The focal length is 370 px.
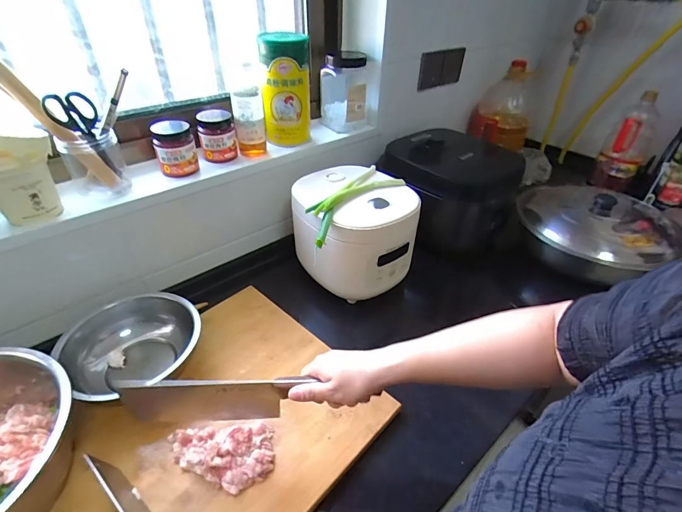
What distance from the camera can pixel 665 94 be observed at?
3.257ft

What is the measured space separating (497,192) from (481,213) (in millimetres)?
56

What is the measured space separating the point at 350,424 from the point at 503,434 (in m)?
0.218

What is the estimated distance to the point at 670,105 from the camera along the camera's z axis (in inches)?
39.34

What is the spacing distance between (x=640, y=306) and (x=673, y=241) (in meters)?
0.794

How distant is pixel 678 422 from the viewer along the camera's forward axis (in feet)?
0.556

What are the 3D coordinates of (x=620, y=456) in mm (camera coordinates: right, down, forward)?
(137, 99, 182)

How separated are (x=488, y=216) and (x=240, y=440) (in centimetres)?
67.6

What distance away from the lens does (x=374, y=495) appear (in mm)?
484

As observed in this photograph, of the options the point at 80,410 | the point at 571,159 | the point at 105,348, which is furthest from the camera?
the point at 571,159

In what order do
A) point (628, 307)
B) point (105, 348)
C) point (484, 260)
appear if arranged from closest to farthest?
1. point (628, 307)
2. point (105, 348)
3. point (484, 260)

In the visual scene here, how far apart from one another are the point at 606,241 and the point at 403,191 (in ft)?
1.376

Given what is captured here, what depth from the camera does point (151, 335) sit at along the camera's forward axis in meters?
0.639

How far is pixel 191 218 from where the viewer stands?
727 millimetres

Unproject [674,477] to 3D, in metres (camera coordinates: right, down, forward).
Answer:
(0.142, 0.094, 0.157)

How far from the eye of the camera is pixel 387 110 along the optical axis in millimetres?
1244

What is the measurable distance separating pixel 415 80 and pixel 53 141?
928 millimetres

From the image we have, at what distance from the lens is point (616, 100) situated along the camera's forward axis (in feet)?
3.935

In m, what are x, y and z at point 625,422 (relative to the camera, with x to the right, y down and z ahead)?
(0.144, 0.084, 0.187)

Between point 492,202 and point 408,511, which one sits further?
point 492,202

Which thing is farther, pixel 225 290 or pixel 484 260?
pixel 484 260

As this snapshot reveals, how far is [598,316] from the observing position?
0.962 ft

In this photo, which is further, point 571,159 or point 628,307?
point 571,159
